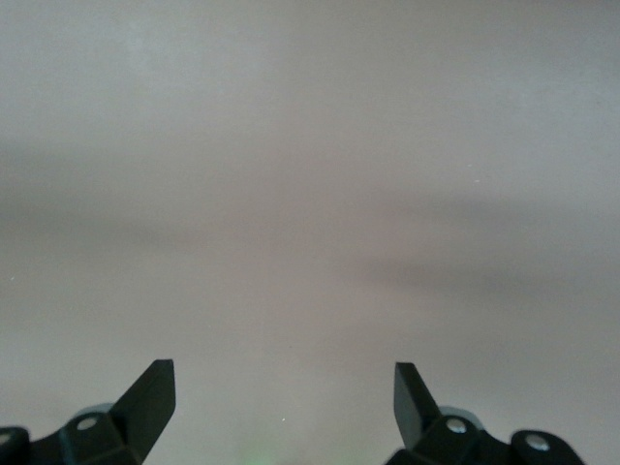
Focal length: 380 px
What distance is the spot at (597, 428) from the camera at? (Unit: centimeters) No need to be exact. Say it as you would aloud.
fifty-nine centimetres
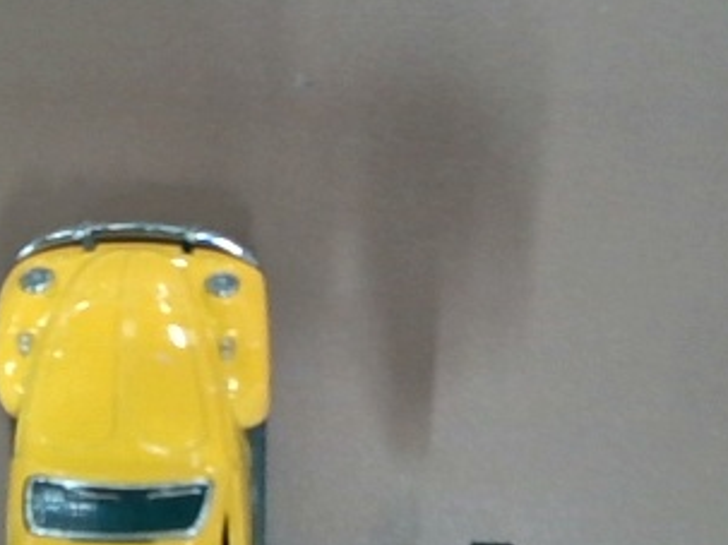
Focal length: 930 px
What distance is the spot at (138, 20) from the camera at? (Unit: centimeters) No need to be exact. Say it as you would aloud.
fifteen centimetres
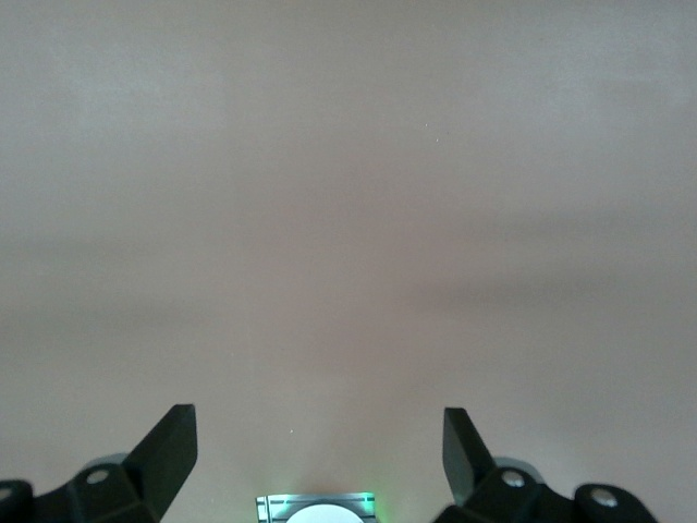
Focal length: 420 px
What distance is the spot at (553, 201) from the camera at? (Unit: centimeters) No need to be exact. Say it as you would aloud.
fifty-five centimetres
